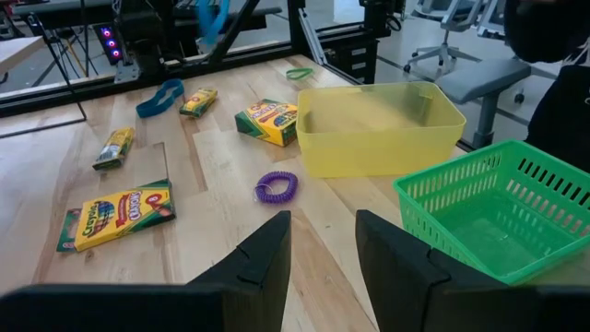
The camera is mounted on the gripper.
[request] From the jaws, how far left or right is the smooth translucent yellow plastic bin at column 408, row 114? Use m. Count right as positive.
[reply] +0.153
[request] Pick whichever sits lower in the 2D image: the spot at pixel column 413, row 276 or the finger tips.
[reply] the spot at pixel column 413, row 276
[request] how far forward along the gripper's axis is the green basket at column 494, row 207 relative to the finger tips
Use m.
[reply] 0.181
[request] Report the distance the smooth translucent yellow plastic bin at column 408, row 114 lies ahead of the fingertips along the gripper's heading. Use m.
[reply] 0.344
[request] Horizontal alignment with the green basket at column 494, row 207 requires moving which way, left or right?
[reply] right
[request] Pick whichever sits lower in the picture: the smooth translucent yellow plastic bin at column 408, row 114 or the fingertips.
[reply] the fingertips
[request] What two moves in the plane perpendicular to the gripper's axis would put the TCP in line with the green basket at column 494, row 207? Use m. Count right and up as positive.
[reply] [+0.195, -0.087]
